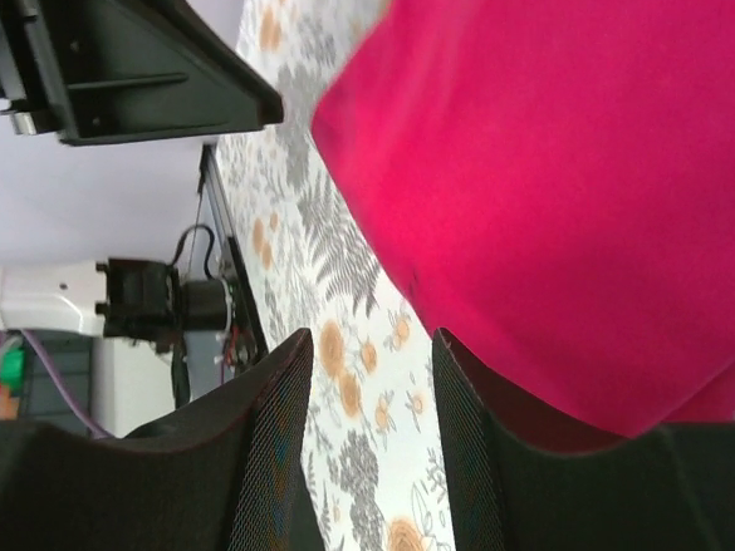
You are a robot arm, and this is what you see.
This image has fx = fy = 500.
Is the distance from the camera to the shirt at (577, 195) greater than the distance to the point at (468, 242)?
no
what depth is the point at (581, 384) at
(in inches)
About 6.0 in.
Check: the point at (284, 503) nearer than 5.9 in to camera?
yes
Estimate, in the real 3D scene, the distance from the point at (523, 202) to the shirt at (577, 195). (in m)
Just about 0.019 m.
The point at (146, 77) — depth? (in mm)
That's 199 mm.
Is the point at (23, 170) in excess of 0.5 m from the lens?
yes
